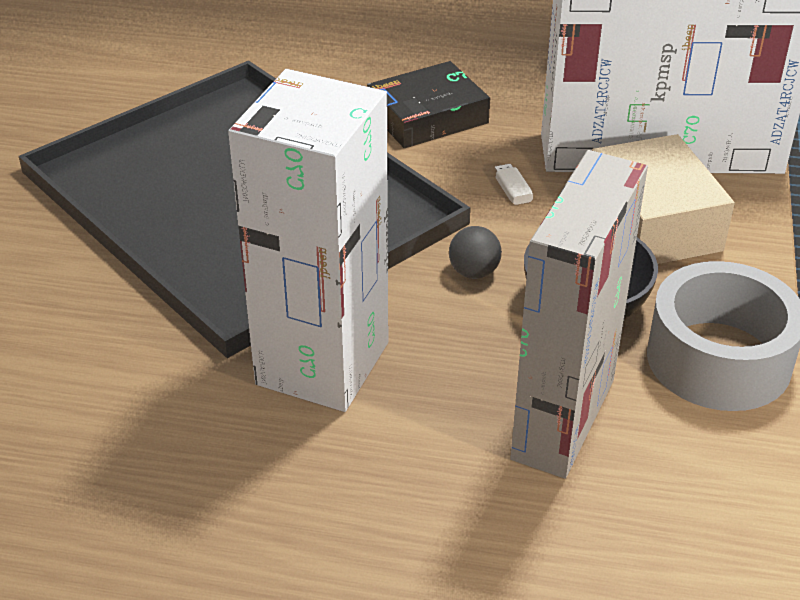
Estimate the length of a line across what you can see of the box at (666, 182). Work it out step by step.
Real size ≈ 10.6 cm
Endpoints: (644, 140), (704, 254)
Size in pixels = √((704 - 644)² + (254 - 140)²) = 129 px
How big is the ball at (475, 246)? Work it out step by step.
Real size ≈ 3.9 cm
Endpoints: (475, 226), (475, 278)
Size in pixels = 278 - 226 = 52 px
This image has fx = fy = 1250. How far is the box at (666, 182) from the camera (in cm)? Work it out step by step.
Distance from the camera = focal length · real size / size in pixels = 1250 · 10.6 / 129 = 102.7 cm
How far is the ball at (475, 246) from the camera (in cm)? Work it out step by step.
Distance from the camera = focal length · real size / size in pixels = 1250 · 3.9 / 52 = 93.8 cm
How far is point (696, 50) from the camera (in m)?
0.974
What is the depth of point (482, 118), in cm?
110.0
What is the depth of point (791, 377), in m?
0.869
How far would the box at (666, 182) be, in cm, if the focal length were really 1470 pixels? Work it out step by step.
Distance from the camera = focal length · real size / size in pixels = 1470 · 10.6 / 129 = 120.8 cm
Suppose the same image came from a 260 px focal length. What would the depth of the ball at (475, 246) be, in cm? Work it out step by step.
Distance from the camera = focal length · real size / size in pixels = 260 · 3.9 / 52 = 19.5 cm
